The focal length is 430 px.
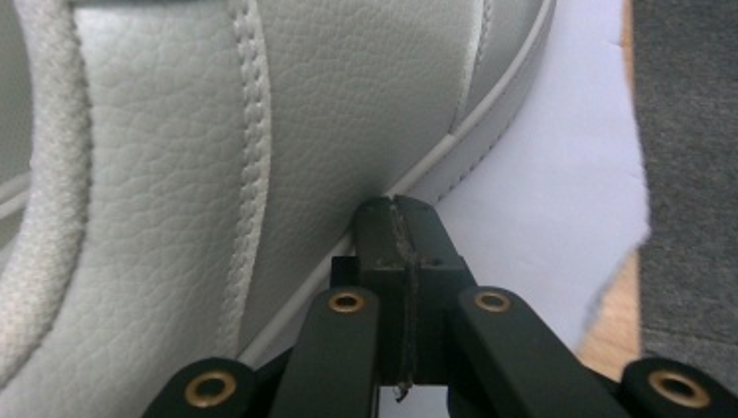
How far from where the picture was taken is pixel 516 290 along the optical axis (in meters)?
0.132

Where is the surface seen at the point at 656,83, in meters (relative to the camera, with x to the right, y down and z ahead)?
(0.632, -0.276, 0.958)

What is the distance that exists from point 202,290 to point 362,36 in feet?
0.178

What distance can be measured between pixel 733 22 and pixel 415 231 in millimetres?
1321

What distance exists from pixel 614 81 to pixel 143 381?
6.93 inches

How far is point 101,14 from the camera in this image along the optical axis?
0.060 metres

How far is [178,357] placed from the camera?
8.2 centimetres

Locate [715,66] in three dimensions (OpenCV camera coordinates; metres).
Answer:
(0.767, -0.318, 0.969)

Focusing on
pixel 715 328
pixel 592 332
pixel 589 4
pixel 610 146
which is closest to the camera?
pixel 592 332

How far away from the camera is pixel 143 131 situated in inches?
2.19

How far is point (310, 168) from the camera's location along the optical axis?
0.304 ft

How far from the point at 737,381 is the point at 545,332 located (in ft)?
2.971

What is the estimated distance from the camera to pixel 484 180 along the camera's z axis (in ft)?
0.485

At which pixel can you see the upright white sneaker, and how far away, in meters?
[314, 99], 0.073 meters

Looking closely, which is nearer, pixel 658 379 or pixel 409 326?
pixel 658 379

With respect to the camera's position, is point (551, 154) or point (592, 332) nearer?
point (592, 332)

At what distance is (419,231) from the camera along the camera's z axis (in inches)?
3.52

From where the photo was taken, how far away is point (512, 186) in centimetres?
14.6
